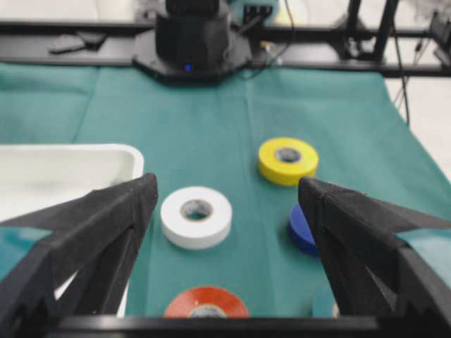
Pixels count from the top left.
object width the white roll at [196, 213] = 74mm.
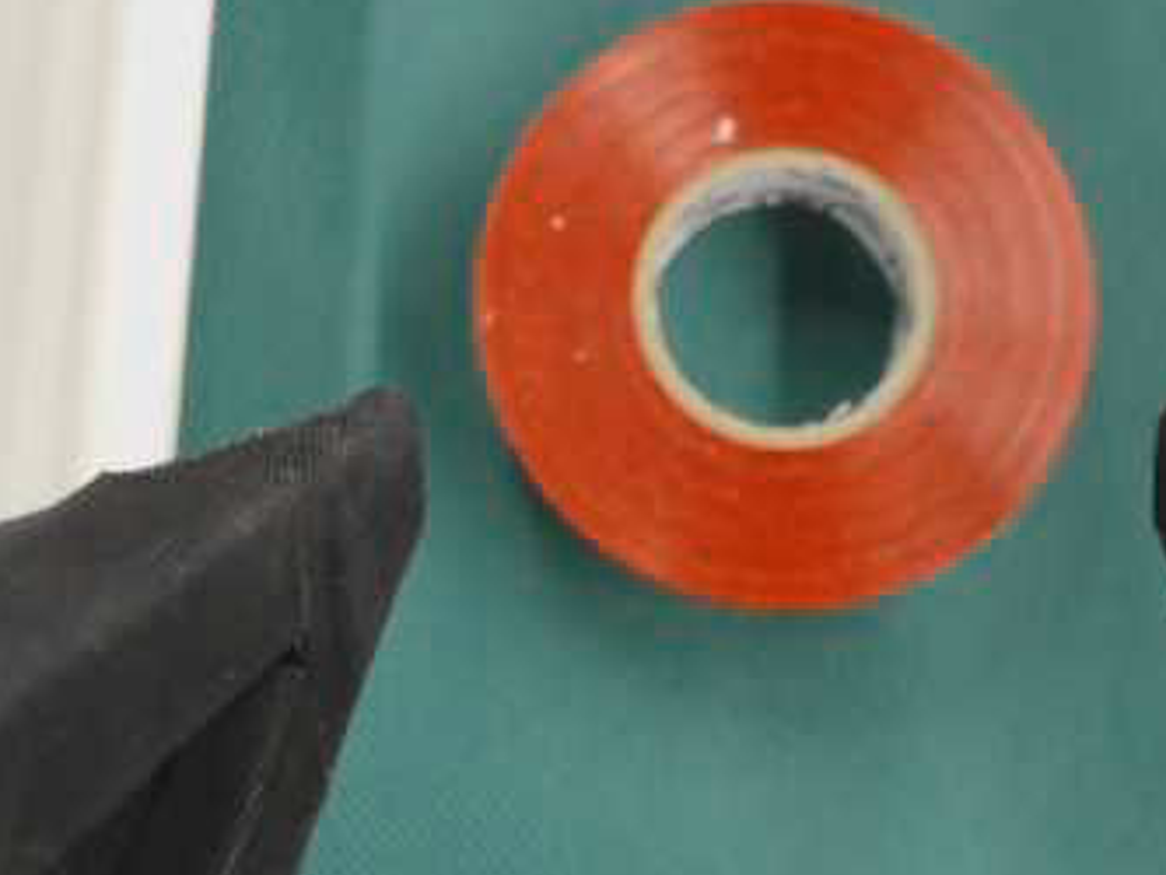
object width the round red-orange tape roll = 75mm.
